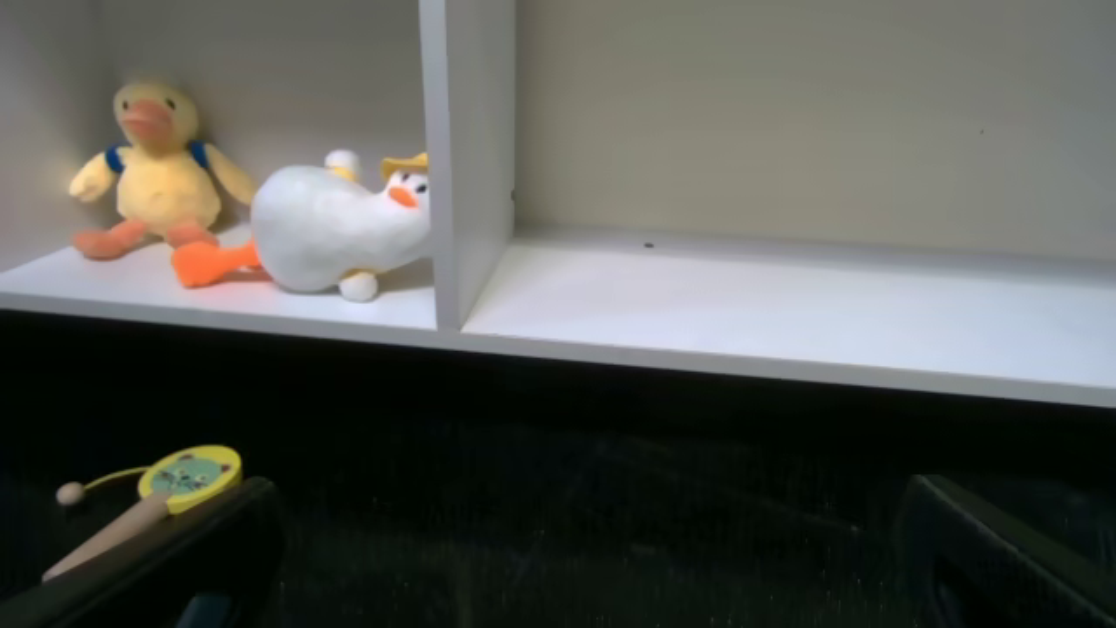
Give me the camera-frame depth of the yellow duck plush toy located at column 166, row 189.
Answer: That's 16.0 inches.
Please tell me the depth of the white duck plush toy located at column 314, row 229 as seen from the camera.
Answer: Close to 12.9 inches.
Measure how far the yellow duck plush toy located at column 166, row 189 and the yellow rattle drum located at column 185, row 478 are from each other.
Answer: approx 8.5 inches
